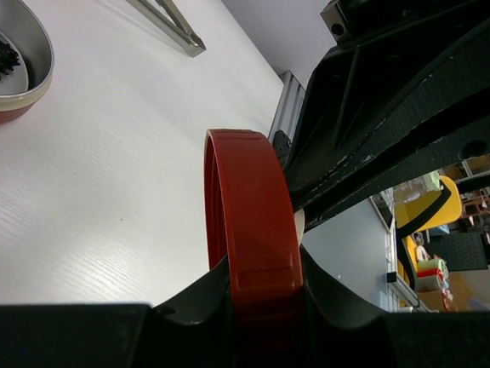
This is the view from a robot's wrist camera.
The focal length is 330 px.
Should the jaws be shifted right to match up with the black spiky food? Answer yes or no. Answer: No
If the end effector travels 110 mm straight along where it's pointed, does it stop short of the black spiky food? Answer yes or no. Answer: Yes
